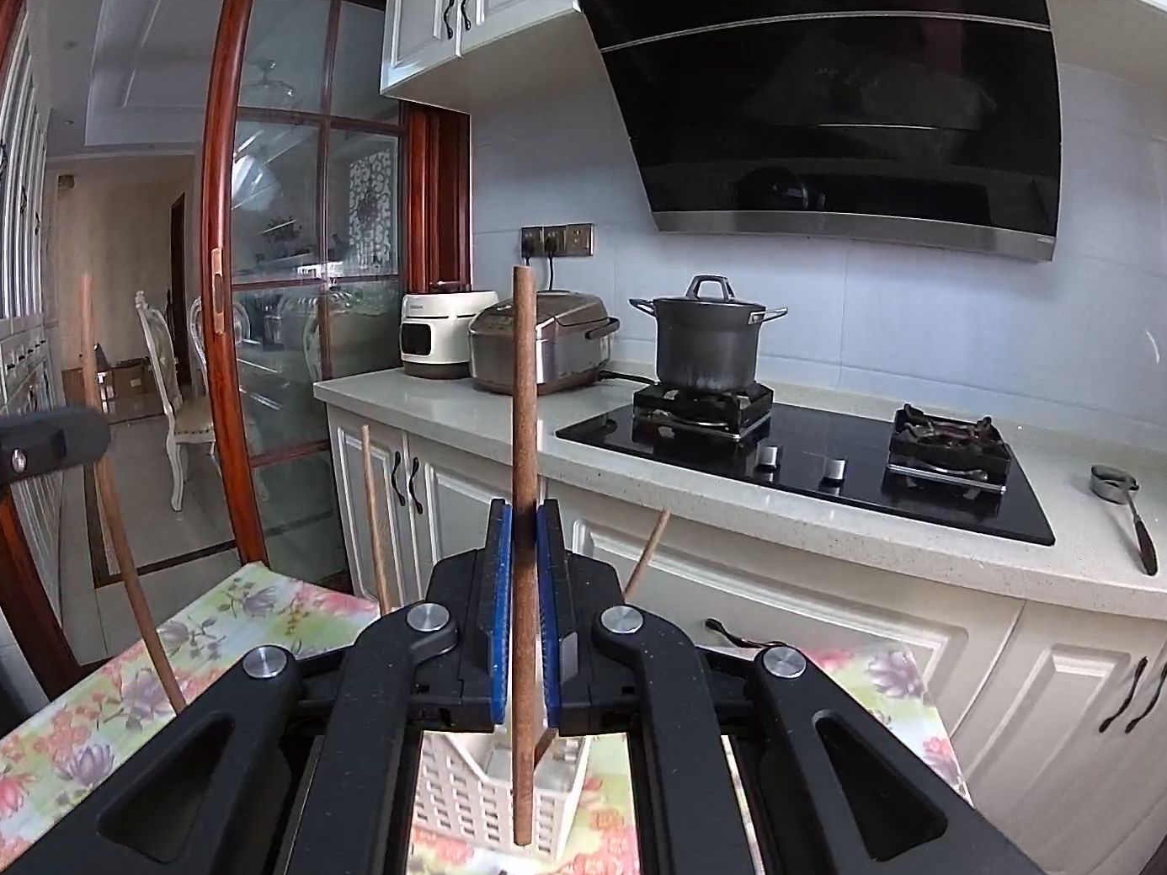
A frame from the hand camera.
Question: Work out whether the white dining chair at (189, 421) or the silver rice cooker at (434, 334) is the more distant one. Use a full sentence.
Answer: Checking the white dining chair at (189, 421) against the silver rice cooker at (434, 334), the farther from the camera turns out to be the white dining chair.

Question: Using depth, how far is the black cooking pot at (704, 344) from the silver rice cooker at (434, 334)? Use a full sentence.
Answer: The black cooking pot at (704, 344) and the silver rice cooker at (434, 334) sit about 712 mm from each other.

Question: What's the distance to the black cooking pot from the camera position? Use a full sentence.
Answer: The camera sees the black cooking pot at a depth of 838 mm.

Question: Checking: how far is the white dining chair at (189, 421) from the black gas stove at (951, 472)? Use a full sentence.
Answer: Taking depth into account, the white dining chair at (189, 421) and the black gas stove at (951, 472) are 2871 mm apart.

